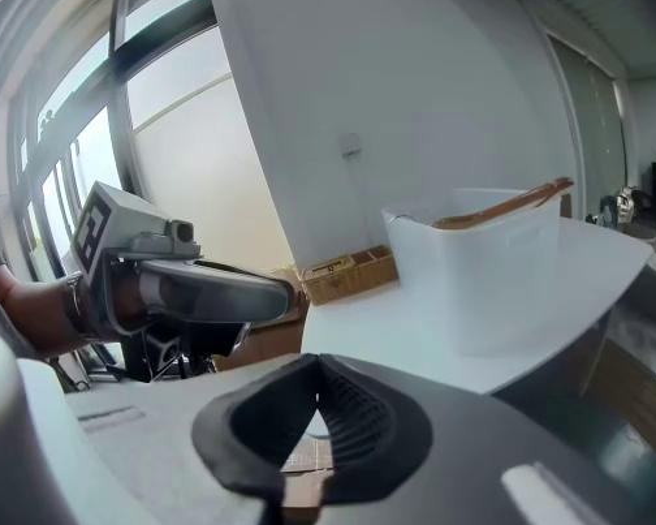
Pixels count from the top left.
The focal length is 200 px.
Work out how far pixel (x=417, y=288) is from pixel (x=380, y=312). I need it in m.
0.124
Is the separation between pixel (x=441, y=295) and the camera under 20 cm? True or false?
False.
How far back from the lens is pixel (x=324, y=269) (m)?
0.640
